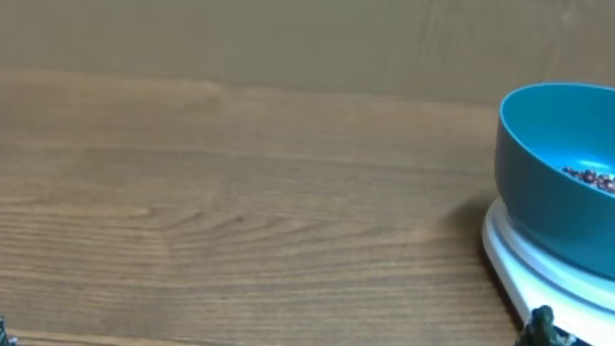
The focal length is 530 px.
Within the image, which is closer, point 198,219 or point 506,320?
point 506,320

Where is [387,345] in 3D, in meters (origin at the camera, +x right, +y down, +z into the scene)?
(0.045, 0.099, 0.311)

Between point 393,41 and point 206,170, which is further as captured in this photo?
point 393,41

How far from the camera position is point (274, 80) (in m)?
0.610

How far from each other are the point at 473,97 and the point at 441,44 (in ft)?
0.259

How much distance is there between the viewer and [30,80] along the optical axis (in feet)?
1.824

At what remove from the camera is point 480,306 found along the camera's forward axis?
1.139 feet

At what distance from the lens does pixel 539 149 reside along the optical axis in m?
0.413

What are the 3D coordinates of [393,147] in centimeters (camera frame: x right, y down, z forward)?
(8.1, -2.4, 51.5)

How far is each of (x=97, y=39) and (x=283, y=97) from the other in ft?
0.719

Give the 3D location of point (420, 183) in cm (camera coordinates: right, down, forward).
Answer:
(9.5, 0.9, 46.4)

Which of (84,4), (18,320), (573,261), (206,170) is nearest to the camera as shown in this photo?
(18,320)

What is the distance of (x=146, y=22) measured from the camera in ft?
1.862

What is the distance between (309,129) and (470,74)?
216 millimetres

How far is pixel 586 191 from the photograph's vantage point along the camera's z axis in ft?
0.945

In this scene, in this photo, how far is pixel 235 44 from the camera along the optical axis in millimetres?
585

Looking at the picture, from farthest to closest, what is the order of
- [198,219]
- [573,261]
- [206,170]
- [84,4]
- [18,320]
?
[84,4]
[206,170]
[198,219]
[573,261]
[18,320]

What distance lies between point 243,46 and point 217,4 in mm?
54

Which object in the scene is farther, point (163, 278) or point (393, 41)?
point (393, 41)

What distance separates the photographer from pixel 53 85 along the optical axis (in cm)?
55.0

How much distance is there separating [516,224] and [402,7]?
304 mm

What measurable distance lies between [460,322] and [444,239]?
0.266 feet

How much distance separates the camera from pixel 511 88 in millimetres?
628
